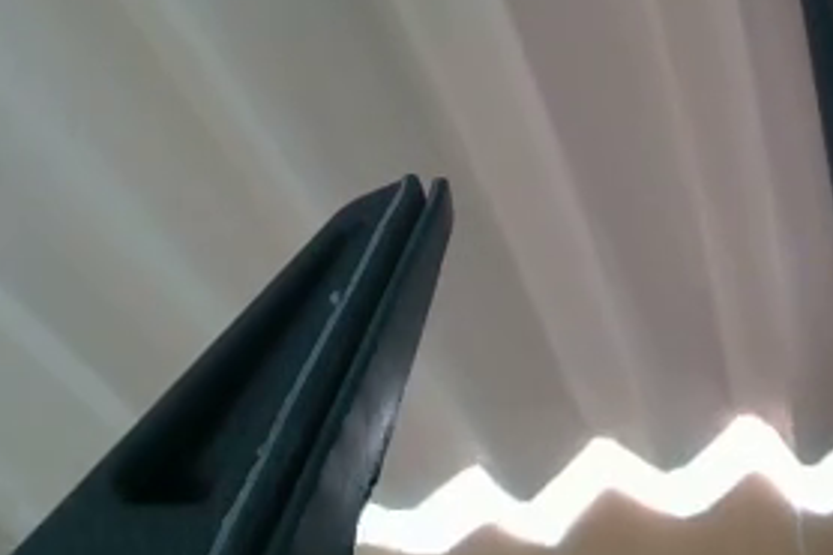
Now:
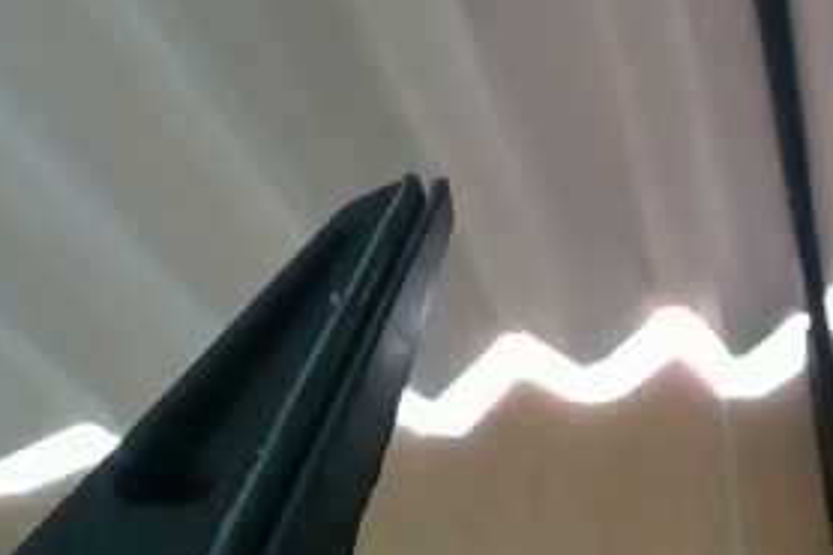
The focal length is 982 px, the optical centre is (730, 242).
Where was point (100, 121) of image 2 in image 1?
[253, 277]
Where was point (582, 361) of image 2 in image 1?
[664, 468]
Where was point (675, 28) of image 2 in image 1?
[757, 197]
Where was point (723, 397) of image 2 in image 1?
[797, 510]
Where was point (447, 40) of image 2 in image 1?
[558, 212]
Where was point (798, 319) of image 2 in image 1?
out of view
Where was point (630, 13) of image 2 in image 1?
[717, 184]
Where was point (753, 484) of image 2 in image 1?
out of view
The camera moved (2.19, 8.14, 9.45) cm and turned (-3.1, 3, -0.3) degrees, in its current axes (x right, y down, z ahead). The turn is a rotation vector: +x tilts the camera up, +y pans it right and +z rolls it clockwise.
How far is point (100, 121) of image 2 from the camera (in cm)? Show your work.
In image 1: (253, 277)
Lens distortion: small
Corrected for the turn = (253, 277) rotated by (3.1, -3, 0.3) degrees = (188, 221)
Disparity in y = 221 - 121 = 100 px
Pixels from centre = 221 - 242 = -21 px
Depth = (focal length · move down - pixels from centre · move ahead) / disparity = (982 · 8.14 - (-21) · 9.45) / 100 = (7993.48 - (-198.45)) / 100 = 8191.93 / 100 = 81.9 cm
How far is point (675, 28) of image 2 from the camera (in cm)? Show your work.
In image 1: (757, 197)
Lens distortion: small
Corrected for the turn = (757, 197) rotated by (3.1, -3, 0.3) degrees = (706, 144)
Disparity in y = 144 - 28 = 116 px
Pixels from centre = 144 - 242 = -98 px
Depth = (focal length · move down - pixels from centre · move ahead) / disparity = (982 · 8.14 - (-98) · 9.45) / 116 = (7993.48 - (-926.1)) / 116 = 8919.58 / 116 = 76.9 cm
